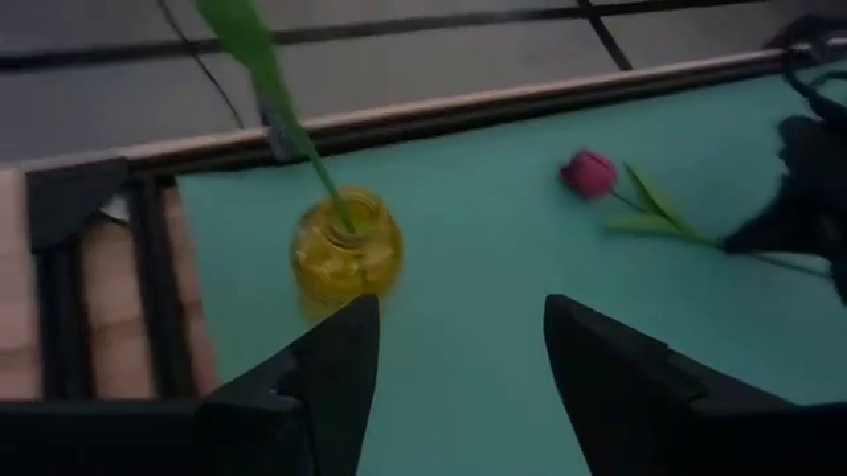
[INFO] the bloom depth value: 38 centimeters
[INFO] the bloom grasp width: 4 centimeters
